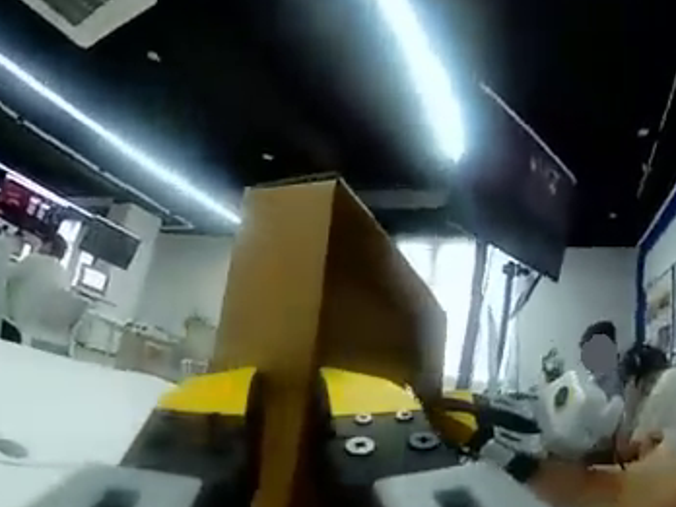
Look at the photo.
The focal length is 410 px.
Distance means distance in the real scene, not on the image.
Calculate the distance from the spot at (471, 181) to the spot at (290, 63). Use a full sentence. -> In the real scene, the spot at (471, 181) and the spot at (290, 63) are separated by 6.8 ft, point to point.
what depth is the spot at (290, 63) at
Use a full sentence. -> The spot at (290, 63) is at a depth of 8.2 ft.
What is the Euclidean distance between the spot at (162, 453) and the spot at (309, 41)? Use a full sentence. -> Between the spot at (162, 453) and the spot at (309, 41), the distance is 8.5 ft.
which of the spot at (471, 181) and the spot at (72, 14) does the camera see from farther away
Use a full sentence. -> For the spot at (471, 181) versus the spot at (72, 14), the deeper object is the spot at (72, 14).
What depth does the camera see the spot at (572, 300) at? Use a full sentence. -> Seen from the camera, the spot at (572, 300) lies at a depth of 12.4 ft.
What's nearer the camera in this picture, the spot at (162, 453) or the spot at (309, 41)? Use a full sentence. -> Of the spot at (309, 41) and the spot at (162, 453), the one nearer the lens is the spot at (162, 453).
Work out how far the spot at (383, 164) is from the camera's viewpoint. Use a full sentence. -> The spot at (383, 164) appears at a camera distance of 12.0 ft.
